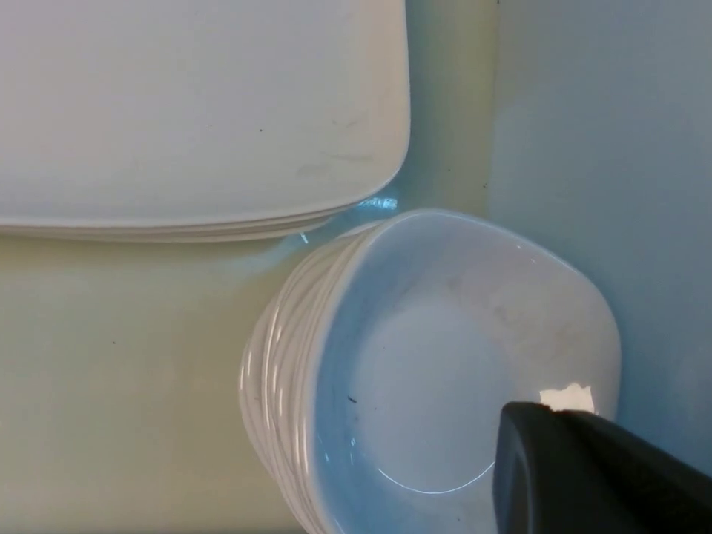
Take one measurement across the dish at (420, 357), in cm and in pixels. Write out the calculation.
True size ≈ 15.1 cm
Opposite edges: (241, 371), (620, 371)
Size in the image = 620 - 241 = 379 px
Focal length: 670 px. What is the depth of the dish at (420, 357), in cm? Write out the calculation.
Distance from the camera = focal length × true size / size in the image = 670 × 15.1 / 379 = 26.7 cm
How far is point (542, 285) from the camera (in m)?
0.255
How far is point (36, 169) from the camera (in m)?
0.235
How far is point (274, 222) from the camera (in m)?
0.258
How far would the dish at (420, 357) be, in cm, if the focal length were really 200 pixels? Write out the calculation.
Distance from the camera = focal length × true size / size in the image = 200 × 15.1 / 379 = 8.0 cm
